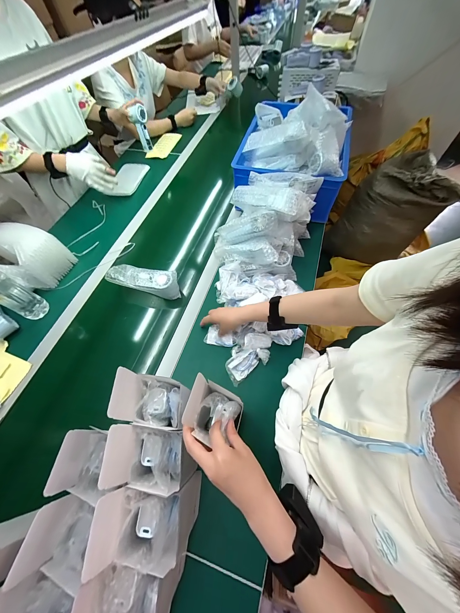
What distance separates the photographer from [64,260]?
0.714 m

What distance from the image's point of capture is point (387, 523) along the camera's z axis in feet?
0.591

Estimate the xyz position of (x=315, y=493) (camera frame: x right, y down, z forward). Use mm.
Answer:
(123, 272, 328)

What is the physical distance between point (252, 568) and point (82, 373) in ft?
2.545

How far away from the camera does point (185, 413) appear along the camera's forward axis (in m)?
0.307

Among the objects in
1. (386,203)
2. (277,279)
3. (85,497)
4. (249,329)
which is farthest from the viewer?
(386,203)

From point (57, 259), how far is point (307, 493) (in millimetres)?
848

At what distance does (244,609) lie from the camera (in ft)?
1.204

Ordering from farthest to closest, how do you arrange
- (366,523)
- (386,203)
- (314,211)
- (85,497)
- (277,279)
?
(386,203)
(314,211)
(277,279)
(85,497)
(366,523)

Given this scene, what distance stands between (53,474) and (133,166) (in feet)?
3.469

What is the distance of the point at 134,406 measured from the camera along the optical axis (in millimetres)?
358

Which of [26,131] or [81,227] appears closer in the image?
[26,131]

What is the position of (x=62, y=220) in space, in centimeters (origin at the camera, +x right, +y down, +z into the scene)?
(-67.6, -35.0, 91.3)

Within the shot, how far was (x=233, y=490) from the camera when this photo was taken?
279 mm

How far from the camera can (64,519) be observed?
0.958 feet

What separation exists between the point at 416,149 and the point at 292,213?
1.338 metres

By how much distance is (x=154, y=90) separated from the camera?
1.274 metres

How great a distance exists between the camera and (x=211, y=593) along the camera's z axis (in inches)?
14.98

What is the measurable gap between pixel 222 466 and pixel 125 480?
0.142m

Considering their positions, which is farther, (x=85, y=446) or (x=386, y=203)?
(x=386, y=203)

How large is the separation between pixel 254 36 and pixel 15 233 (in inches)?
88.68

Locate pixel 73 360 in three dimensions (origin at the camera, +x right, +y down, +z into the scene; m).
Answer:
(-0.576, 0.198, 0.831)

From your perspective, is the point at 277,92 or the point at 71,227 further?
the point at 277,92
